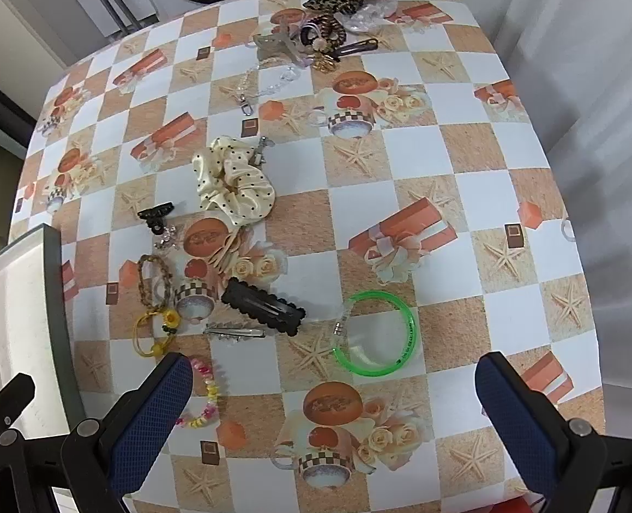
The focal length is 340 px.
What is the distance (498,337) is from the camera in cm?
27.8

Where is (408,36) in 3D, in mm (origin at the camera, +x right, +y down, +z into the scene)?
(122, -302, 376)

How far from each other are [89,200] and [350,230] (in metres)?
0.344

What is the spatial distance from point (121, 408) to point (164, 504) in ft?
1.048

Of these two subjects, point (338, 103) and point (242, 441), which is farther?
point (338, 103)

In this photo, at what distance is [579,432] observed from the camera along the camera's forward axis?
5.5 centimetres

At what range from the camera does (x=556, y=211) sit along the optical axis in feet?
0.980

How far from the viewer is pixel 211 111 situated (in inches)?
14.80

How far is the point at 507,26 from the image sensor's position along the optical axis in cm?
47.6

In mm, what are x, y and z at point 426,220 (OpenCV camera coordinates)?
(107, -35, 314)

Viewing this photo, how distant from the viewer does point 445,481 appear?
9.60 inches

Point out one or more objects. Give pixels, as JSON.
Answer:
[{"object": "green bangle", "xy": [376, 335]}, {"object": "clear chain", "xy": [264, 82]}]

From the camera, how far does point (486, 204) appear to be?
31.1 cm

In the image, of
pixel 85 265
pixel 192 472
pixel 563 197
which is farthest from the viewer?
pixel 563 197

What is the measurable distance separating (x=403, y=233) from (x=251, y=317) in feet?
0.535

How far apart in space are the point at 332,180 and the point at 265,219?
79 millimetres

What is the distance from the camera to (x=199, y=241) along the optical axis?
1.099 ft

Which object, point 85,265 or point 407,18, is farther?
point 407,18
